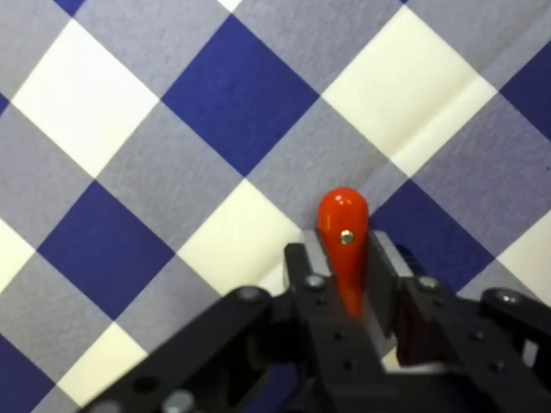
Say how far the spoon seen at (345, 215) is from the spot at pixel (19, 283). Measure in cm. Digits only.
13.4
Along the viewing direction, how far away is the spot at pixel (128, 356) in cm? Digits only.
18.4
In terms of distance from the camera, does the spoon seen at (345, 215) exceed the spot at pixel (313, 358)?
yes
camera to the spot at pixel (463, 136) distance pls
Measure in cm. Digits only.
16.0
